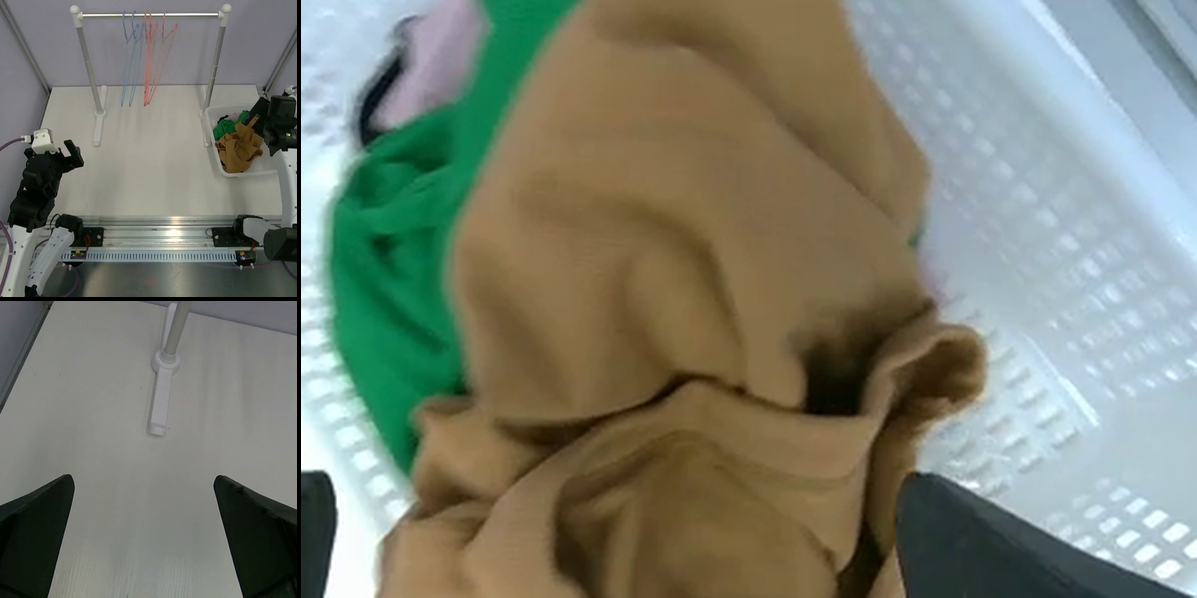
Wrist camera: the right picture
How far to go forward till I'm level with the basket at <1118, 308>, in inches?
6.0 inches
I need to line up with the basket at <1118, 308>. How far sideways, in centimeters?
17.3 centimeters right
